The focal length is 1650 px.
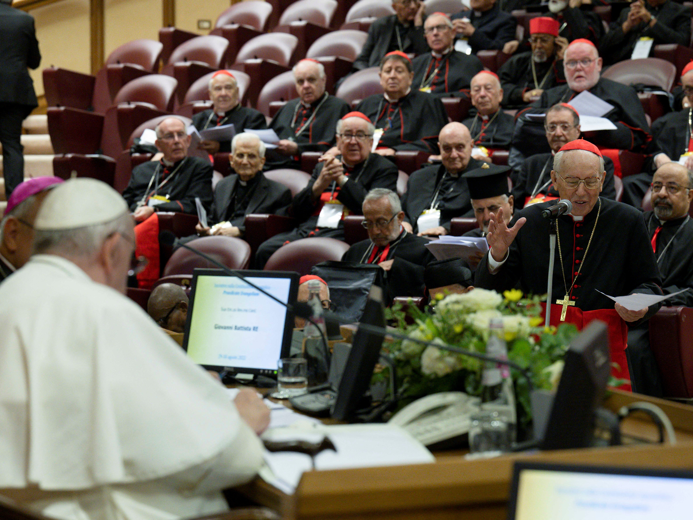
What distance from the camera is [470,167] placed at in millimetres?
9506

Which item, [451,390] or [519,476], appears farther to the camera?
[451,390]

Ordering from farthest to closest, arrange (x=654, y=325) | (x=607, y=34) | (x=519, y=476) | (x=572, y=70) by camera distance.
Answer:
1. (x=607, y=34)
2. (x=572, y=70)
3. (x=654, y=325)
4. (x=519, y=476)

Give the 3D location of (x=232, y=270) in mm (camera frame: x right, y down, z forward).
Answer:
(-343, 30, 4955)

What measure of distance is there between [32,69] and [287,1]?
4628 millimetres

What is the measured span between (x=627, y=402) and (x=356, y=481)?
4.03 ft

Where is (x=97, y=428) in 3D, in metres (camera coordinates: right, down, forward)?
(-0.40, 0.27, 2.63)

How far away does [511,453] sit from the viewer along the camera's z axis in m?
2.93

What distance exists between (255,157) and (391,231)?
271 cm

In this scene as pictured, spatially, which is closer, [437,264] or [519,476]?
[519,476]

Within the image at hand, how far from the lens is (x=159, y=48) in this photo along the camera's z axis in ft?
51.5

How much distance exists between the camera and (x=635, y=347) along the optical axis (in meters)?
6.77

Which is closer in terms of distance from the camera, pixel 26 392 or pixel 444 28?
pixel 26 392

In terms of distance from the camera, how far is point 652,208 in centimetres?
819

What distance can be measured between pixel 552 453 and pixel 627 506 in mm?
236

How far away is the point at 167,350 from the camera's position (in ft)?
9.21

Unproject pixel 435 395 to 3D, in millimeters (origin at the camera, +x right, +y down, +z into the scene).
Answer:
(178, 272, 3310)

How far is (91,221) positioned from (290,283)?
5.86ft

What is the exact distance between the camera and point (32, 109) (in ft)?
41.0

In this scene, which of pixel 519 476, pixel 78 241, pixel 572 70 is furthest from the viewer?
pixel 572 70

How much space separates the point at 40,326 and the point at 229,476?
41 centimetres

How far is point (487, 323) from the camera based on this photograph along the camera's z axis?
3.31 m

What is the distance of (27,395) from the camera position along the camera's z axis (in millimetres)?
2668
